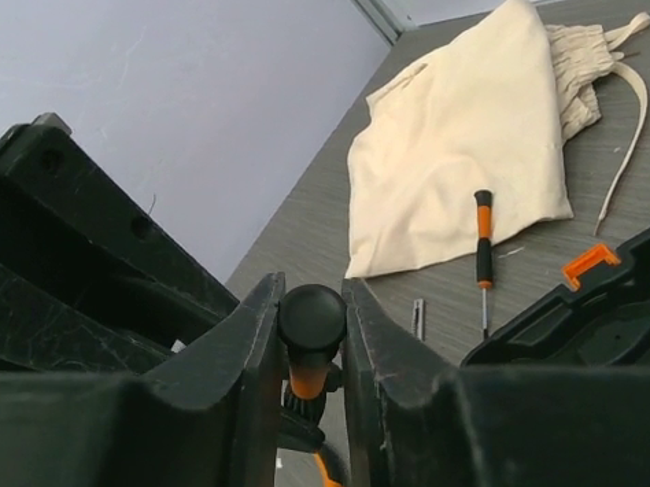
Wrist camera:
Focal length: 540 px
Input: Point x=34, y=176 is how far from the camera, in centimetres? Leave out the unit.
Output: 15.0
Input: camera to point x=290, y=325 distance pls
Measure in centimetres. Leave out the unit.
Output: 11.5
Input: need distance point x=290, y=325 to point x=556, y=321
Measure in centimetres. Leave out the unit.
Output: 30.8
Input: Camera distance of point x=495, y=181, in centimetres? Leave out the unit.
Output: 49.2
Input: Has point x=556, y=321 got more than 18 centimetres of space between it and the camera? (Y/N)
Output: Y
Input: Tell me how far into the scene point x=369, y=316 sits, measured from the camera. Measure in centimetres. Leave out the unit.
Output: 11.1
